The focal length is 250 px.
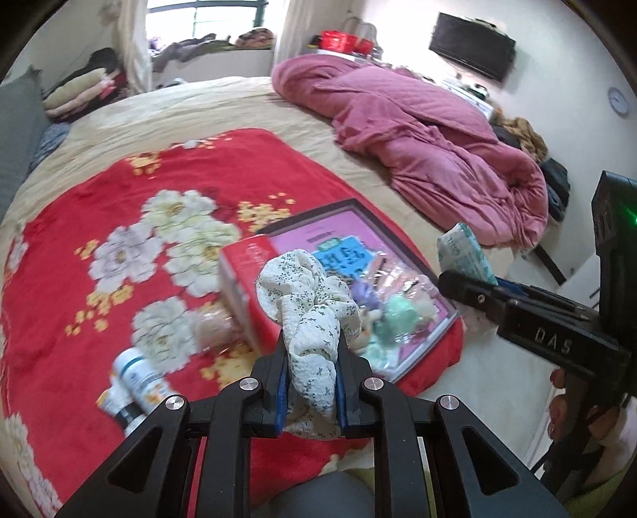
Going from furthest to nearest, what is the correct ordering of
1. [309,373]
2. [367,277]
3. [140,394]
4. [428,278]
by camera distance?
1. [428,278]
2. [367,277]
3. [140,394]
4. [309,373]

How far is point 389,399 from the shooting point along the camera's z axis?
0.070 meters

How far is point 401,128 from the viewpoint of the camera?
1.794 feet

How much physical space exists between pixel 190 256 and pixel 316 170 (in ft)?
1.223

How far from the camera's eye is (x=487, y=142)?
0.558 metres

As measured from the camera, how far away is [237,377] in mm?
278

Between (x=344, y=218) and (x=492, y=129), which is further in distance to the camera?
(x=492, y=129)

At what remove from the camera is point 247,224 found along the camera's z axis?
438mm

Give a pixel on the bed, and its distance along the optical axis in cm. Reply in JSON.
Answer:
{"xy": [247, 107], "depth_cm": 84.2}

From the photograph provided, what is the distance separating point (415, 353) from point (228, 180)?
0.501 m

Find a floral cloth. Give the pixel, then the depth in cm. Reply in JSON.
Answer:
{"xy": [308, 303], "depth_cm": 12.1}

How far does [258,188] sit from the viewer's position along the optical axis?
19.73 inches

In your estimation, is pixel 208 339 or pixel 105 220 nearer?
pixel 208 339

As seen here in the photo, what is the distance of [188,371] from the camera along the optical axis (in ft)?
0.860

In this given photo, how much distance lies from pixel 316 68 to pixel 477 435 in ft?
3.811

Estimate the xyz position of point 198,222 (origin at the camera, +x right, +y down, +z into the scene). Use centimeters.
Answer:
(-21.6, -9.4, 41.5)

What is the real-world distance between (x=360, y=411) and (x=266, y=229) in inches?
14.12

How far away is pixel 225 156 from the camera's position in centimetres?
54.8

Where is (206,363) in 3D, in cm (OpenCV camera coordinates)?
(-13.5, 11.4, 27.5)
